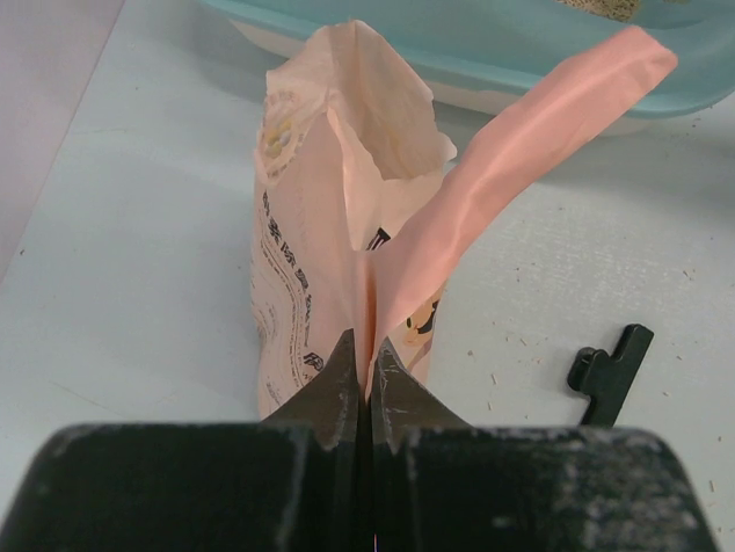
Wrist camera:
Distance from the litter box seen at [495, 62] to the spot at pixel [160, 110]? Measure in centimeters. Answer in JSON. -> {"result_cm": 33.1}
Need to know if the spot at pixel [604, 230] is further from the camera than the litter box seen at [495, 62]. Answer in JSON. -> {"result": true}
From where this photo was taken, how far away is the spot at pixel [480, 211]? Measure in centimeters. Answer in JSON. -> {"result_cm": 9.9}
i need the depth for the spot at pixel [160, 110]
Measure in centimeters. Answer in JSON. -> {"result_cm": 45.4}
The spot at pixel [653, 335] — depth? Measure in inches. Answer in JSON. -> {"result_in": 13.8}
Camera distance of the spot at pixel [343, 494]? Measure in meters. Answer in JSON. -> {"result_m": 0.054}
